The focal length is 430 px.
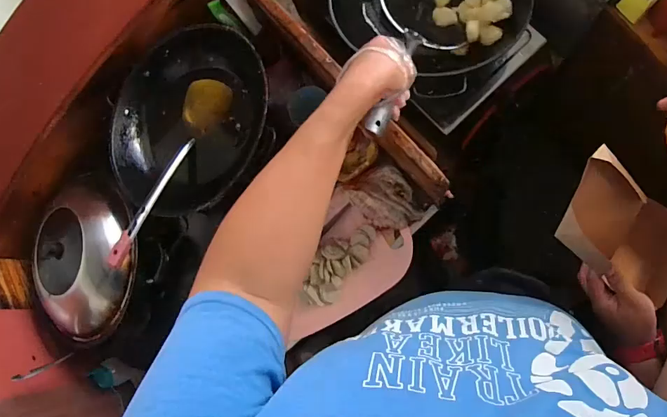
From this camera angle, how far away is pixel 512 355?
0.336 m

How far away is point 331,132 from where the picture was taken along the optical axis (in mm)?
431

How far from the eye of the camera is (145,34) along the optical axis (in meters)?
0.670

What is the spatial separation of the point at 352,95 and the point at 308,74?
0.353 meters

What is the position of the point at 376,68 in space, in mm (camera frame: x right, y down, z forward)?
(43, -148, 441)

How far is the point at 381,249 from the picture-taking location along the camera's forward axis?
2.555 feet

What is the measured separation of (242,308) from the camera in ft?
1.143

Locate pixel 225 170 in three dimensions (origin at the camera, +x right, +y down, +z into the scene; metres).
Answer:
(-0.190, -0.064, 0.739)

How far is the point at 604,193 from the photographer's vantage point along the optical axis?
40.0cm

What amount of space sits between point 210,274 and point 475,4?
61.8cm

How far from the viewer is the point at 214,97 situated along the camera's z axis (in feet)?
2.325

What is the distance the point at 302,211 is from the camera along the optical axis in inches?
16.31

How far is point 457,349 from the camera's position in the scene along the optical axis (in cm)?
34.4

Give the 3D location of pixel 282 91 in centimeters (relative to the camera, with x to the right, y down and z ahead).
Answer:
(-9.4, -20.0, 73.1)
